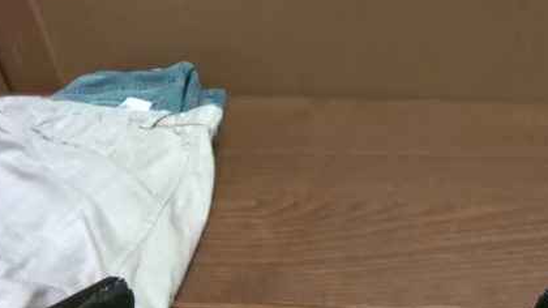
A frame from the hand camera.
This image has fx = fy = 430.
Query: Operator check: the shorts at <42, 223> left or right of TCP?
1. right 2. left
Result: 2
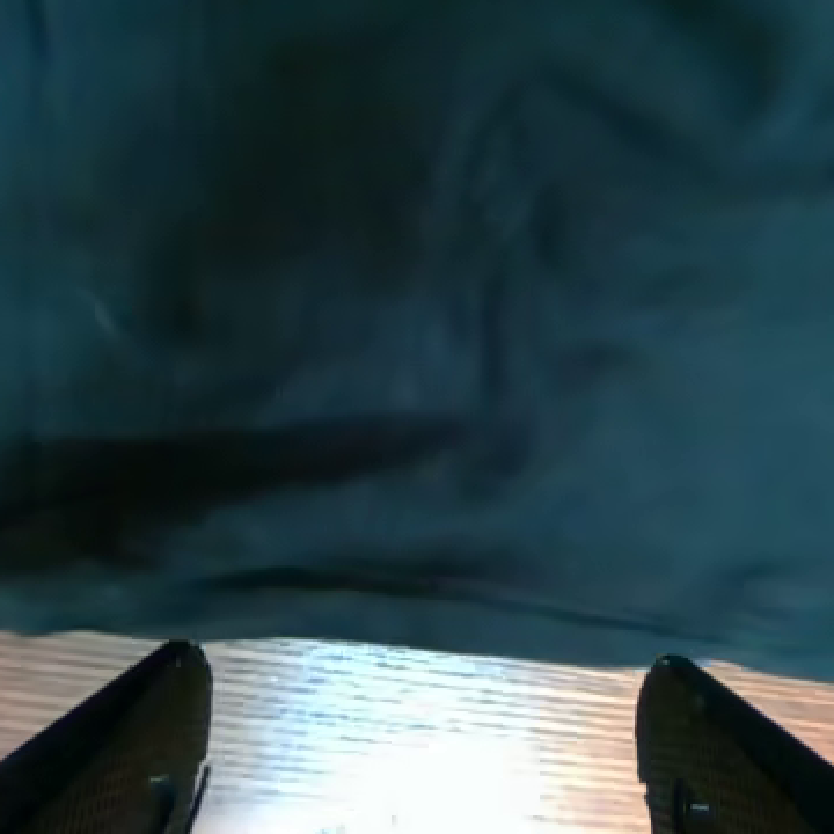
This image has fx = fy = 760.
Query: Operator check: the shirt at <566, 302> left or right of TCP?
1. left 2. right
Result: 2
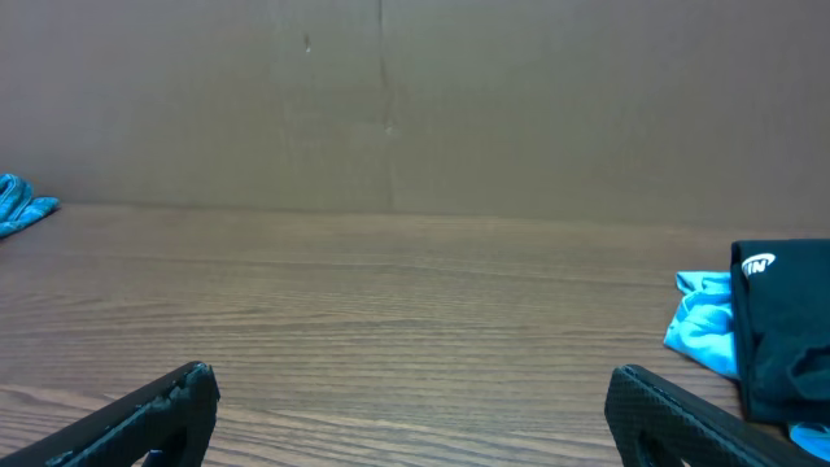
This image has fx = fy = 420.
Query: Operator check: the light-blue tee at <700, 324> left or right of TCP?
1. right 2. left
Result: 1
